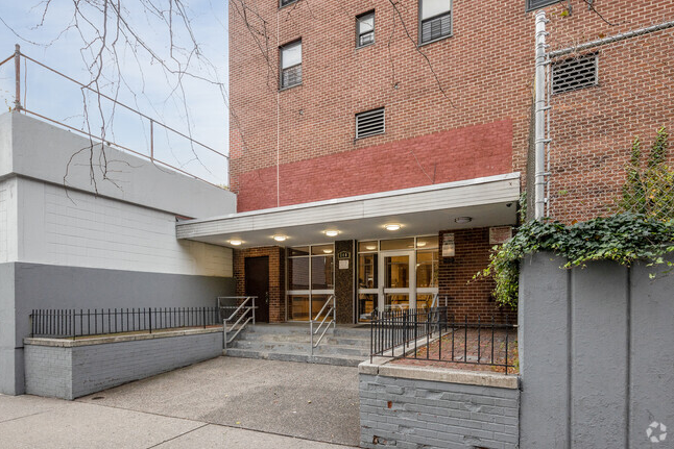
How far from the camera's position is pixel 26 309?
7695 millimetres

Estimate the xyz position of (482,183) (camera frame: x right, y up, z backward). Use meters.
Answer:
(2.76, 0.77, -7.50)

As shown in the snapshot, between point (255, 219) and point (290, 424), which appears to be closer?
point (290, 424)

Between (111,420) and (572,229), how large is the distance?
6.69 meters

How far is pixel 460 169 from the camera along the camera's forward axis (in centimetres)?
998

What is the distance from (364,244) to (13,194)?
27.4 feet

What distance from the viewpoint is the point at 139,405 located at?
662 cm

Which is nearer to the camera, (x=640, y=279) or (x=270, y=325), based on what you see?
(x=640, y=279)

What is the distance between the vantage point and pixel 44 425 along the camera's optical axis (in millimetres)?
5770

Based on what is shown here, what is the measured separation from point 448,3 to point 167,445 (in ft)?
37.6

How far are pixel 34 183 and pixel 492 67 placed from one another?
1052cm

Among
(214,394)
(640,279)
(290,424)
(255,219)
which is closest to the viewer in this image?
(640,279)

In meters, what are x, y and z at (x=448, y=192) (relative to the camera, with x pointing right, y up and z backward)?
(2.19, 0.64, -7.82)

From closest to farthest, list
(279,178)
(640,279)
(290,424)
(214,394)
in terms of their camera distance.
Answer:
(640,279), (290,424), (214,394), (279,178)

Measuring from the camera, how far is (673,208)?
3614 mm

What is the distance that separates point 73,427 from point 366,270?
25.8 feet

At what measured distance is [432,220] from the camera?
9.10 m

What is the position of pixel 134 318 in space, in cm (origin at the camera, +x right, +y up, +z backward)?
(-494, -229, -962)

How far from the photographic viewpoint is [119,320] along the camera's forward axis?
9.45 meters

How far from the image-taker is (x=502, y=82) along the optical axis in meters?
9.60

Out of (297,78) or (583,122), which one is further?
(297,78)

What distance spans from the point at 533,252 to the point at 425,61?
8.07 meters

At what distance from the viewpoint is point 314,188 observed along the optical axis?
12.0 metres
